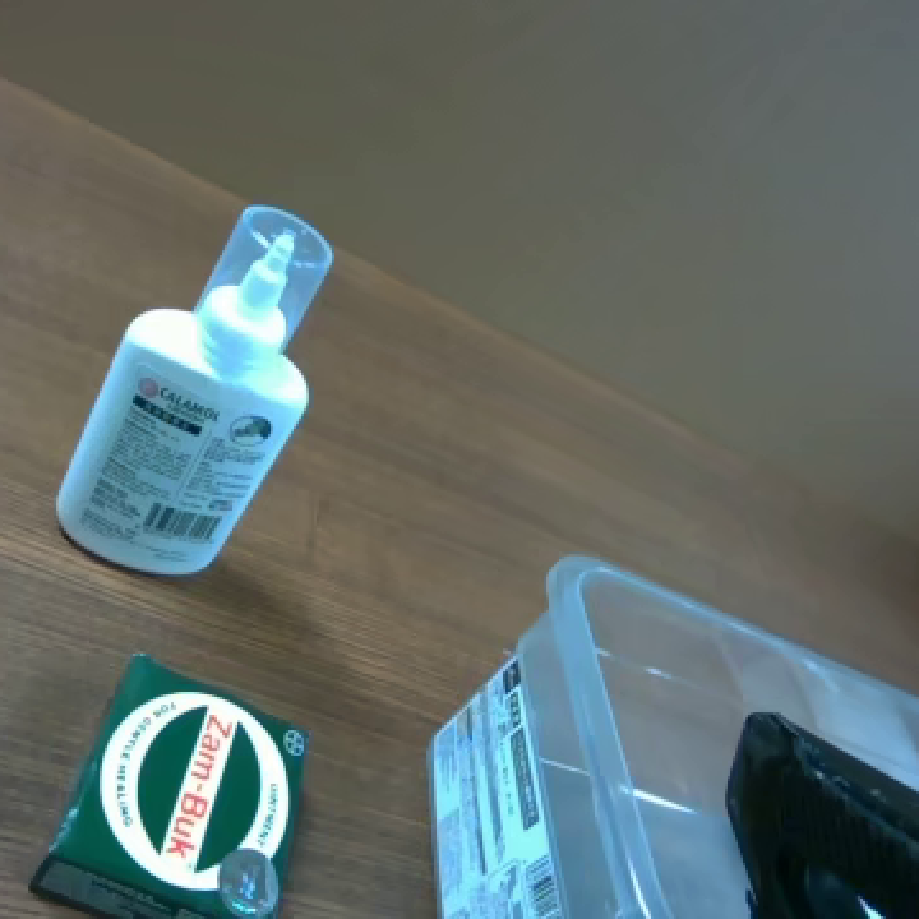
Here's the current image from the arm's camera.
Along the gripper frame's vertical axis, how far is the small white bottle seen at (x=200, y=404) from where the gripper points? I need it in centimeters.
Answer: Go 2.6 centimeters down.
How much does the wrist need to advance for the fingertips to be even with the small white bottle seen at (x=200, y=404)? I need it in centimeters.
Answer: 17.0 centimeters ahead.
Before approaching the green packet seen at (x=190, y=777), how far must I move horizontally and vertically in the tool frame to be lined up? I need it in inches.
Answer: Go 1.6 inches left and 4.3 inches down.
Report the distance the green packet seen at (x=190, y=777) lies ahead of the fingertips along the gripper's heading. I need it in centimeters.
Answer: 9.9 centimeters in the pointing direction.
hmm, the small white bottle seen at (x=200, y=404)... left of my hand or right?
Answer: left
